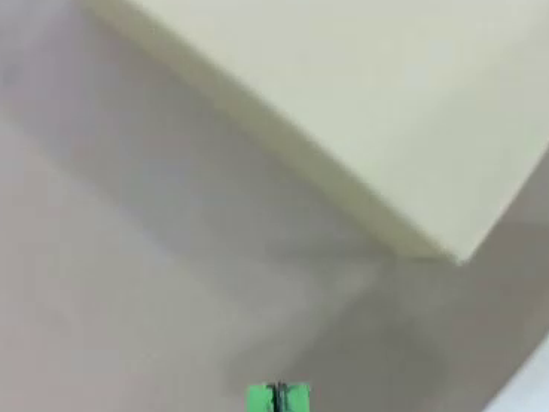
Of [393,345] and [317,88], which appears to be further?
[393,345]

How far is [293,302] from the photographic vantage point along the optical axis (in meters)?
0.393

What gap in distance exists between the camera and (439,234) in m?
0.284

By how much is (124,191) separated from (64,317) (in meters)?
0.116

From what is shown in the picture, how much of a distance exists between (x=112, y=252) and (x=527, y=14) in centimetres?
33.8

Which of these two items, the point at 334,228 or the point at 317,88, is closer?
the point at 317,88

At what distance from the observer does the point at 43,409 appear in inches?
16.32

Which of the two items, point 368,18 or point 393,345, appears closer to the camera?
point 368,18

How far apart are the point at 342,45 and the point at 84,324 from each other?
293 millimetres

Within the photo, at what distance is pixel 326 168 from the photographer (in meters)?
0.324

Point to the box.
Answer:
(331,67)

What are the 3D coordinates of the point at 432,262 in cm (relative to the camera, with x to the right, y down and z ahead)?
(11.5, 4.0, 38.2)

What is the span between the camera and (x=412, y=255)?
0.366m

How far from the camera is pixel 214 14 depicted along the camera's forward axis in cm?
29.7

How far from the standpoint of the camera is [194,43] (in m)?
0.304

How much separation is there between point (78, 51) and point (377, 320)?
1.052 feet

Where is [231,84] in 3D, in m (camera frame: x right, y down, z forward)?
(-0.025, -0.071, 0.308)

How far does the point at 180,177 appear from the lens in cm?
40.5
